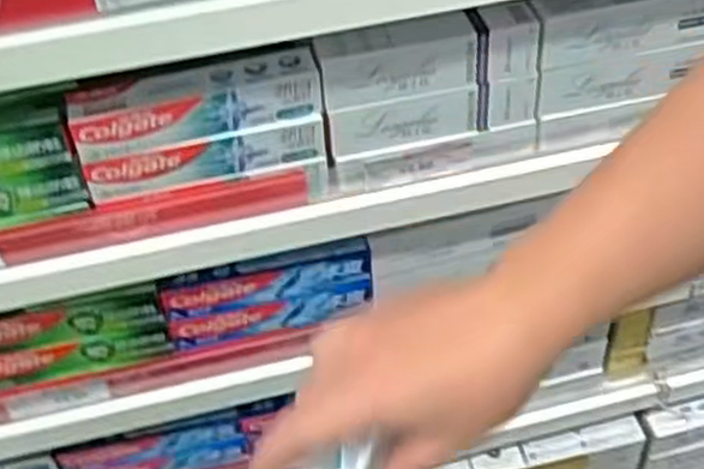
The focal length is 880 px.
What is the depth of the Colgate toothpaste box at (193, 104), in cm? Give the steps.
Edges: (69, 130), (318, 76)
Physical size ≈ 21.3 cm
Size in pixels = √((318 - 69)² + (130 - 76)²) = 255 px
Depth = focal length × physical size / size in pixels = 880 × 21.3 / 255 = 73.5 cm
